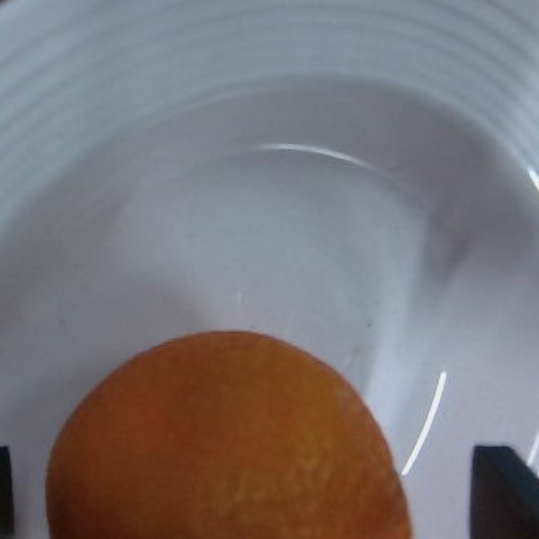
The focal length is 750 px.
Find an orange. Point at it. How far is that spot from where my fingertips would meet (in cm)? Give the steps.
Where the fingertips would meet: pixel (233, 465), depth ≈ 16.0 cm
Orange: pixel (224, 460), depth ≈ 14.8 cm
Forward = object depth − fingertip depth = 14.8 − 16.0 = -1.2 cm
Right of the fingertips ≈ -0.3 cm
Down from the fingertips ≈ -0.5 cm
Total distance = √(forward² + right² + down²) = √((-1.2)² + (-0.3)² + (-0.5)²) = 1.3 cm
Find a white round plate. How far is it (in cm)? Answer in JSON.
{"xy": [324, 130], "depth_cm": 18.6}
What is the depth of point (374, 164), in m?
0.20
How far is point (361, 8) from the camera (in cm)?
17.1
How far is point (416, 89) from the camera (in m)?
0.18
